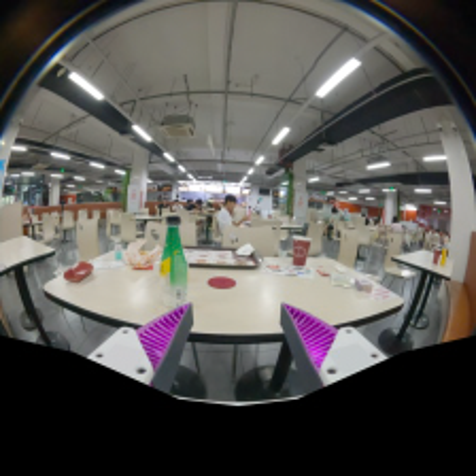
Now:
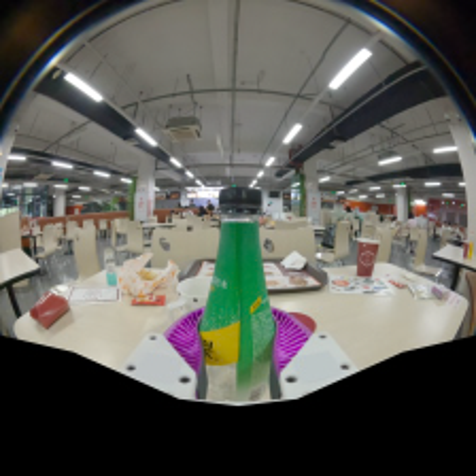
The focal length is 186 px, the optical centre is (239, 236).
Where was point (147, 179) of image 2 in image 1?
[141, 172]
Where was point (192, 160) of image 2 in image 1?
[185, 155]
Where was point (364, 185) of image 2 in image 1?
[354, 188]
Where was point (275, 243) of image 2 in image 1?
[238, 237]
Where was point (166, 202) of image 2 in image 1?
[158, 194]
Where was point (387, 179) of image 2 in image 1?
[377, 183]
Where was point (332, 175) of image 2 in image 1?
[322, 175]
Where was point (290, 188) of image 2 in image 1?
[279, 186]
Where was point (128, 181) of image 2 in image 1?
[122, 173]
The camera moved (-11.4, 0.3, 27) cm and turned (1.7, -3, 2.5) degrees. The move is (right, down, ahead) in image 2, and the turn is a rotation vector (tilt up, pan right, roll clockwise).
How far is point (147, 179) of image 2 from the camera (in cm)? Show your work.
In image 1: (141, 172)
Lens distortion: too large to triangulate
Depth: about 635.9 cm
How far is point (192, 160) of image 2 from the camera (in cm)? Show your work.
In image 1: (185, 155)
Lens distortion: too large to triangulate
Depth: about 689.7 cm
